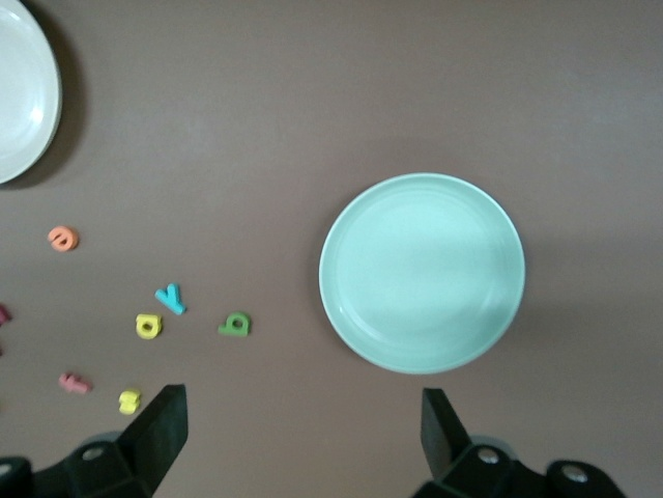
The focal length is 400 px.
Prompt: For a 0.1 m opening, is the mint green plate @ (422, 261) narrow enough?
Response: No

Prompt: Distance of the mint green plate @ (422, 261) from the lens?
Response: 40.9 cm

